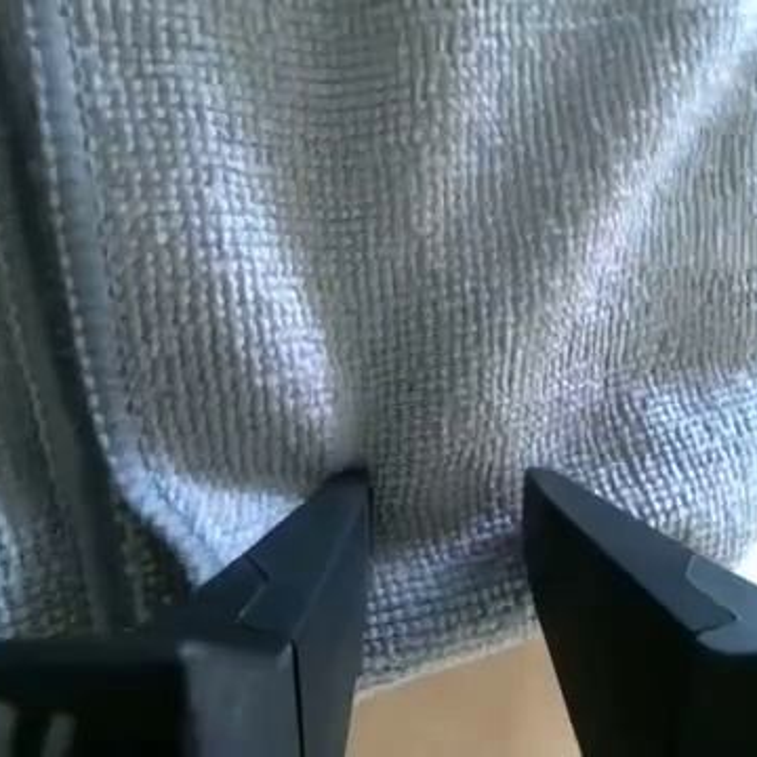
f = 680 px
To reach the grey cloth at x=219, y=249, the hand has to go left.
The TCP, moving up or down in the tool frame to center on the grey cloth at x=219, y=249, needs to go thirty-nine millimetres up.
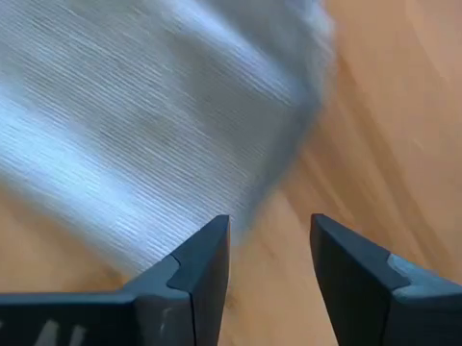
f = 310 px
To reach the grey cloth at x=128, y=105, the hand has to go left.
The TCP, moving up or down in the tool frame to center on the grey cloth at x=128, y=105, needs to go thirty-four millimetres up.
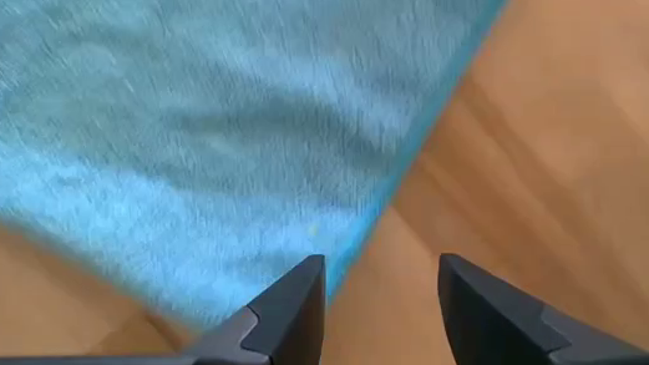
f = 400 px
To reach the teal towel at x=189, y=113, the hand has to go left.
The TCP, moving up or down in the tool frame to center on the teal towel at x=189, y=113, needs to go thirty-four millimetres up.
